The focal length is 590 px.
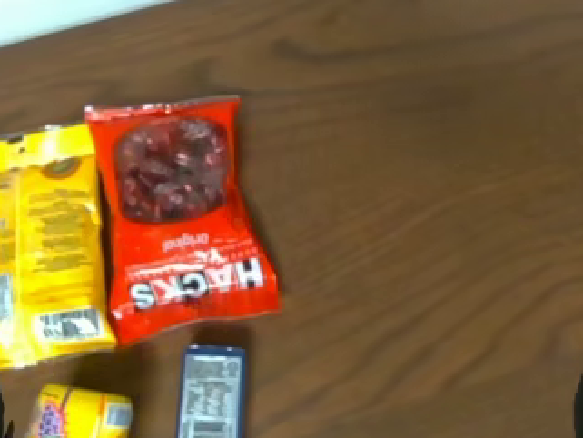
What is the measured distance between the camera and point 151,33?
475mm

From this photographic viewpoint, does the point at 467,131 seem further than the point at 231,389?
Yes

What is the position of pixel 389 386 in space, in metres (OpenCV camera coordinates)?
(0.063, 0.107, 0.384)

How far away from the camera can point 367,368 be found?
0.388 meters

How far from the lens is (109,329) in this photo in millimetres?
383

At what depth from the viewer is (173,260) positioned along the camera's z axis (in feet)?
1.264

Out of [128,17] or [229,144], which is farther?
[128,17]

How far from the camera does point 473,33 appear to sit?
46.3 centimetres

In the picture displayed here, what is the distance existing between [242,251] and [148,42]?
0.203 m

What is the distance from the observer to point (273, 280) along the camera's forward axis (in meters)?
0.393

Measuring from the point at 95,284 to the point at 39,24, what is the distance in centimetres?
25.2

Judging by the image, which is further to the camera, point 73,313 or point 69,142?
point 69,142

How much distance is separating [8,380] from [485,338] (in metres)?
0.318

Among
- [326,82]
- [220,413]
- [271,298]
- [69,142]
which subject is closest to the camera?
[220,413]

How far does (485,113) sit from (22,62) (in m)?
0.371

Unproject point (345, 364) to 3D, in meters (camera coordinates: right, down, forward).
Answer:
(0.035, 0.094, 0.389)

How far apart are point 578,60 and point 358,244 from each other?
0.745 ft

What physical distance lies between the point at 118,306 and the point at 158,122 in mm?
129

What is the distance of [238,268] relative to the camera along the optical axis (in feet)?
1.280

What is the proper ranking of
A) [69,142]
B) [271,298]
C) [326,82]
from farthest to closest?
[326,82], [69,142], [271,298]

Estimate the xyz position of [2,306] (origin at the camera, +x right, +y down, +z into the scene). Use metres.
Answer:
(-0.186, 0.056, 0.377)

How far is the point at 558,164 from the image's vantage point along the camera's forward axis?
1.398ft

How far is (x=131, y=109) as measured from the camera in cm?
41.8
